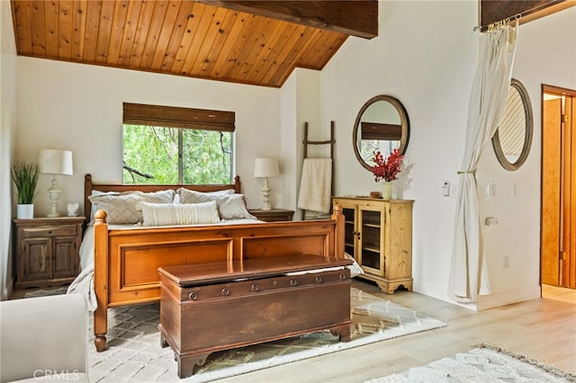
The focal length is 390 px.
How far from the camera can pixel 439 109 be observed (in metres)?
4.09

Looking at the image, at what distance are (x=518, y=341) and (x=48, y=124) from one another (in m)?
5.39

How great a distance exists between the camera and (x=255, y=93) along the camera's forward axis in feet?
19.9

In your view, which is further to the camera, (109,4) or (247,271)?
(109,4)

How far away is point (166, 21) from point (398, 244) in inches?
145

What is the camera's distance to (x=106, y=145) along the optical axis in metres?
5.09

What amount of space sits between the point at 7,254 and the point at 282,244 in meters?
2.88

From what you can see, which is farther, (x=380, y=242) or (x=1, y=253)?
(x=380, y=242)

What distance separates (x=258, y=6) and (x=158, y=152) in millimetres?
2444

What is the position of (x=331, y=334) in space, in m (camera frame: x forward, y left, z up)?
(3.04, -0.34, -1.10)

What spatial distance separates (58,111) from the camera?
487 cm

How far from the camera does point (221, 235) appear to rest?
3.11 metres

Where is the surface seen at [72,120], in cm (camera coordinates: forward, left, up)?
(493, 270, 89)

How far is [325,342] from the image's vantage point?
2928 millimetres

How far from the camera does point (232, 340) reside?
8.26ft

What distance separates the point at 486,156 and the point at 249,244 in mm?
2410

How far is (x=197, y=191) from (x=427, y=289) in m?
3.24

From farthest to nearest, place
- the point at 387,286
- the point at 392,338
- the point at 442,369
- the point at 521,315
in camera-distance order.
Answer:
the point at 387,286
the point at 521,315
the point at 392,338
the point at 442,369

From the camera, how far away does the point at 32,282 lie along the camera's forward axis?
4.28m

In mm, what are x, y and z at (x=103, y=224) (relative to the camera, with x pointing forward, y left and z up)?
(2713, 1269, -227)

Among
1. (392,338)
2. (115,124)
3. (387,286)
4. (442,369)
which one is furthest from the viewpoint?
(115,124)

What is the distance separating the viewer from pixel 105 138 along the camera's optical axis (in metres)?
5.09

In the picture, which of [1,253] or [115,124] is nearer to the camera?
[1,253]
